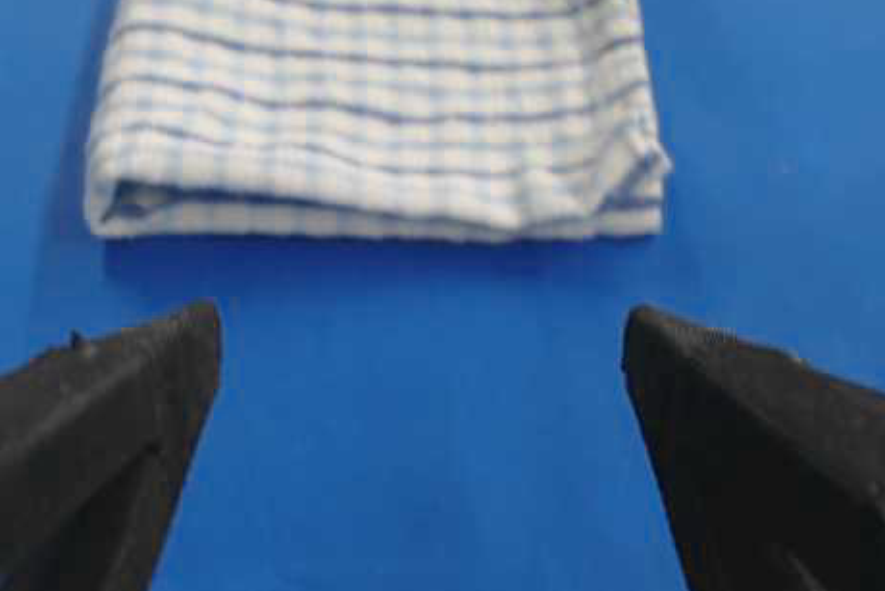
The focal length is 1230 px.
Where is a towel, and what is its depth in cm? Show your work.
Pixel: (299, 85)
Edges: (100, 82), (648, 80)
Size in pixels = √((648 - 100)² + (82 - 80)²) = 548 px
True size ≈ 17.3 cm
Distance from the camera = focal length × true size / size in pixels = 1230 × 17.3 / 548 = 38.8 cm
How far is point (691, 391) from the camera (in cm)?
13.4
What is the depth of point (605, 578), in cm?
30.5
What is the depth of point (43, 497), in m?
0.109
